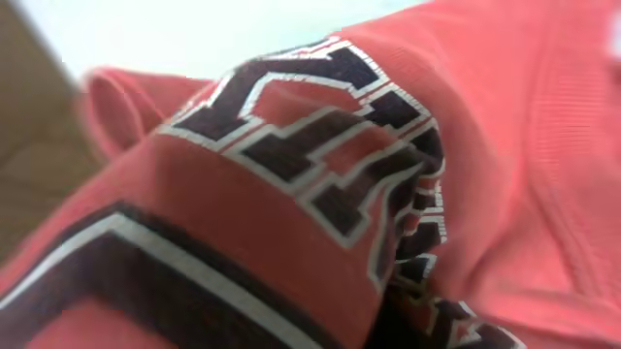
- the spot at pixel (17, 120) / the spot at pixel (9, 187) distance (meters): 0.070
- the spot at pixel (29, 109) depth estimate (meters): 0.311
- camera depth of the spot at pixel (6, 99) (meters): 0.305
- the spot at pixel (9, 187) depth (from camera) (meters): 0.282
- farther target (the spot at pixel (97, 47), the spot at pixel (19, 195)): spot at pixel (97, 47)
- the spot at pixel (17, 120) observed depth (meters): 0.306
